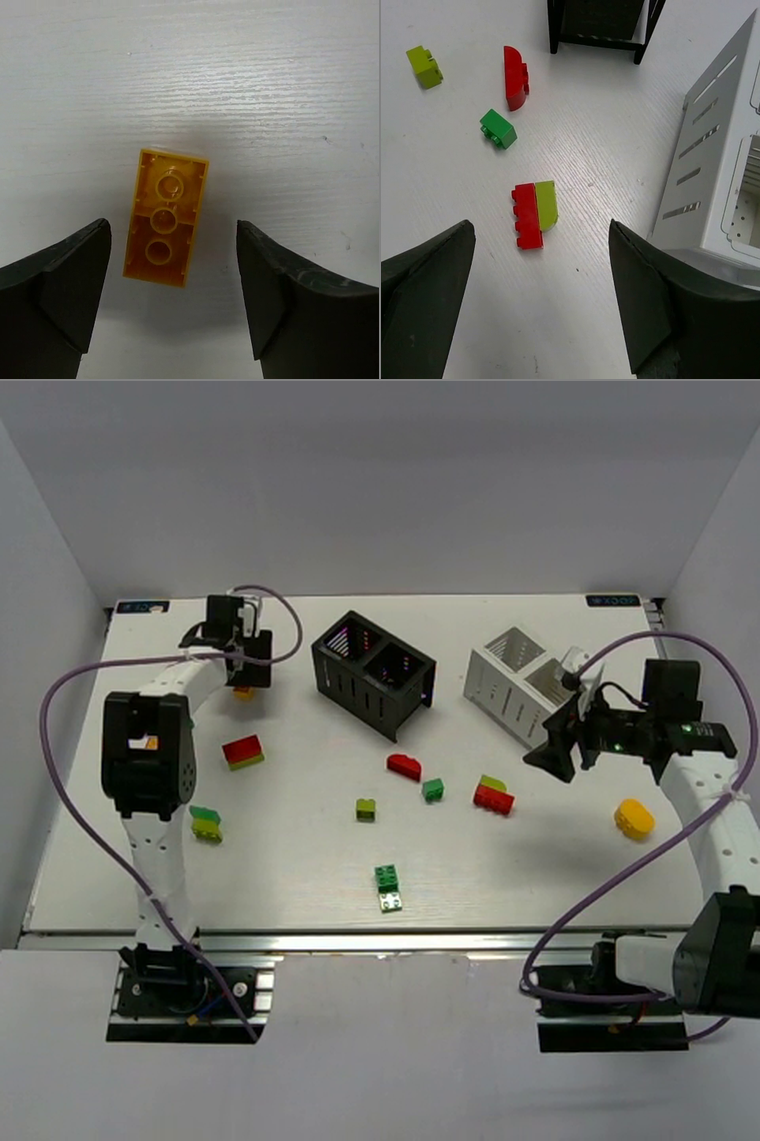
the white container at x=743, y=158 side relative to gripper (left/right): right
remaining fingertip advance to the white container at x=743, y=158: 6.7 centimeters
